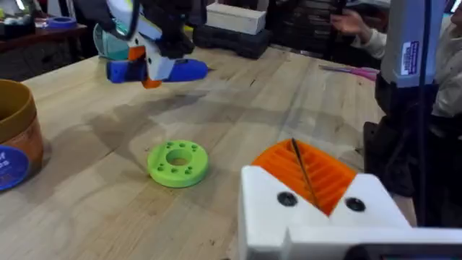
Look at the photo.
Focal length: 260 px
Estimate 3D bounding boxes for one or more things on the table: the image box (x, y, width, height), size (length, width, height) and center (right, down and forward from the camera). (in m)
1. green round plastic disc: [147, 140, 61, 48], [0.083, 0.080, 0.021], [-0.077, 0.052, 0.385] m

